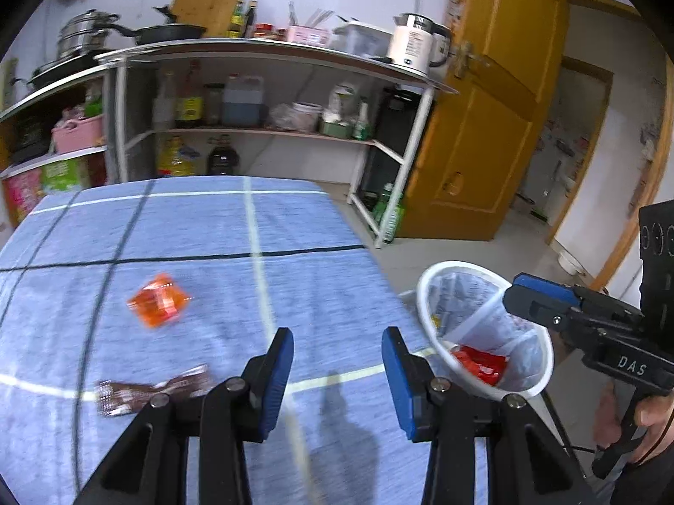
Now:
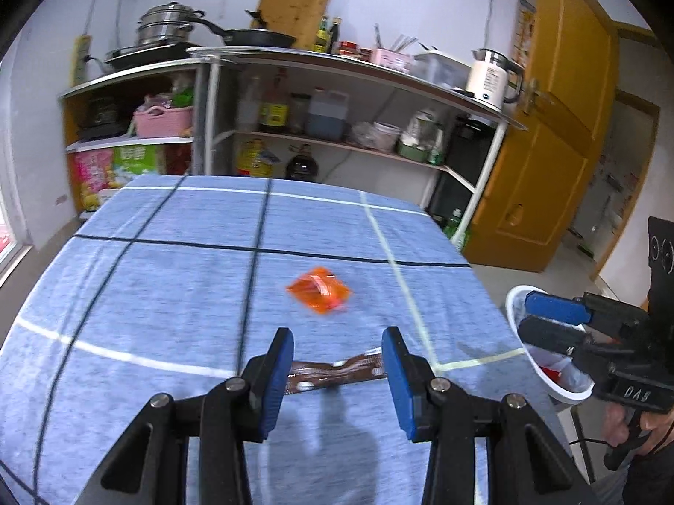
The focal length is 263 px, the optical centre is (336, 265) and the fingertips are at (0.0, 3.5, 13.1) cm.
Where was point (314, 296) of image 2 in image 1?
[150, 308]
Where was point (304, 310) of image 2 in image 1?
[140, 325]
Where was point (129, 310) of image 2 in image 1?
[17, 338]
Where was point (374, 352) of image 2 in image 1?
[197, 371]
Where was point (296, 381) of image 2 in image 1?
[116, 404]
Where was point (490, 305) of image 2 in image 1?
[386, 295]
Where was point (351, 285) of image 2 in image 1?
[195, 289]
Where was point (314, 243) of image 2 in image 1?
[172, 245]
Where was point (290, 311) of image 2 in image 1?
[127, 326]
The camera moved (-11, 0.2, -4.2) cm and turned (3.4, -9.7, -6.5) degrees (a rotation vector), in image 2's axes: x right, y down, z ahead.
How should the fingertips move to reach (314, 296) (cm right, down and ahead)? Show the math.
Match in image 1: (150, 308)
Lens distortion: too large to triangulate
Depth by eye ≈ 24.9 cm
Right of the camera = (x - centre x) * depth / focal length = (314 - 336) * 24.9 / 263 = -2.1 cm
Down from the camera = (y - centre y) * depth / focal length = (296 - 265) * 24.9 / 263 = 2.9 cm
Offset = (right, down, depth) - fingertips = (-2.1, 2.9, 24.9) - (0.0, 3.5, 13.1) = (-2.1, -0.6, 11.8) cm
If I closed now, would that point be between the fingertips? no
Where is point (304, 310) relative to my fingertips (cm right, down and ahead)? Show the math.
Match in image 1: (140, 325)
Lens distortion: too large to triangulate
Depth by eye ≈ 23.6 cm
Right of the camera ≈ -2.9 cm
Down from the camera ≈ 4.2 cm
Offset = (right, down, depth) - fingertips = (-2.9, 4.2, 23.6) - (0.0, 3.5, 13.1) = (-2.9, 0.7, 10.5) cm
If I closed now, would that point be between the fingertips? no
